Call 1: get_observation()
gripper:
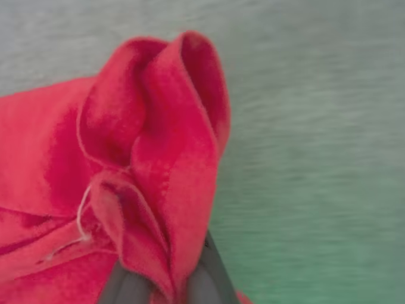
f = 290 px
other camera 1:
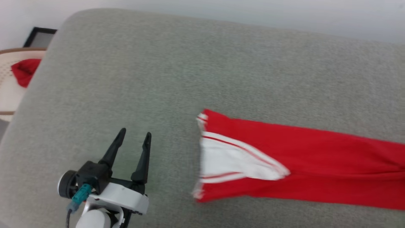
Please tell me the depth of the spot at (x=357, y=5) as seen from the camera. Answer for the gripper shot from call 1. 11.2 cm
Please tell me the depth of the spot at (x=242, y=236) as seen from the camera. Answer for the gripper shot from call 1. 11.2 cm
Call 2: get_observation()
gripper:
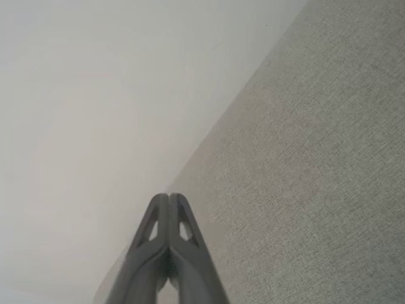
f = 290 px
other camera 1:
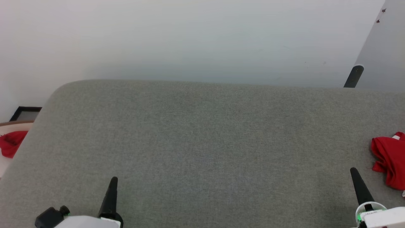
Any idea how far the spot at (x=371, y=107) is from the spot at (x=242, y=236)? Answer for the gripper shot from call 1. 6.4 cm
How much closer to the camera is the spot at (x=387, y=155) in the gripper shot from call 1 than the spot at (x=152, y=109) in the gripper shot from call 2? 52.9 cm
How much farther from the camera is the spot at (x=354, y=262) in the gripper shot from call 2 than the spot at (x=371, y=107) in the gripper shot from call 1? 7.1 cm
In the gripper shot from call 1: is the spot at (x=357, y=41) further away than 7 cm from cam Yes
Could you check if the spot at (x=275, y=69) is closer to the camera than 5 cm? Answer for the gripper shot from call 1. No
